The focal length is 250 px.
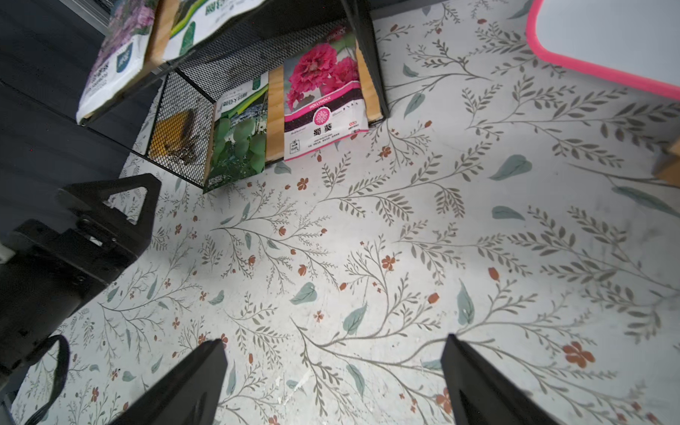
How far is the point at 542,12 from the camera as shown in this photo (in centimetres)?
17.8

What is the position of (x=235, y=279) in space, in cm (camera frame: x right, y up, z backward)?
(-13.4, -8.0, -31.8)

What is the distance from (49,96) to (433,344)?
2.565 ft

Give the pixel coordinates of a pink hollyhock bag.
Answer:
[323, 104]

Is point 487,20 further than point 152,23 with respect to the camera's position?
Yes

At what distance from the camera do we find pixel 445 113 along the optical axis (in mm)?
265

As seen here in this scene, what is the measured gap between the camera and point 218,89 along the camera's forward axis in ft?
1.579

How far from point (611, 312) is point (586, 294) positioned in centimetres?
1.5

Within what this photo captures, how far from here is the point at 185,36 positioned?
0.190 metres

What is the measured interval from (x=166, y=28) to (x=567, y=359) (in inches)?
15.36

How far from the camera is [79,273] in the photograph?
204mm

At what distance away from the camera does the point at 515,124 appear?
233 millimetres

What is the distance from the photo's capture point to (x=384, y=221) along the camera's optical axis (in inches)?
10.18

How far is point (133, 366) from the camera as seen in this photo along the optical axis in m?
0.349

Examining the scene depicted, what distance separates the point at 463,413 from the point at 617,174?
216mm

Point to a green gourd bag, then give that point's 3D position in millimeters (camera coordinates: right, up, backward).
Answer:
(237, 146), at (-157, 94, -381)

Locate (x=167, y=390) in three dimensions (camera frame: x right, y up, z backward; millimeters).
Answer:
(-45, -43, -65)

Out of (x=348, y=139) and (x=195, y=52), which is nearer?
(x=195, y=52)

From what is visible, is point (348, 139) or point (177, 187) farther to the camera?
point (177, 187)
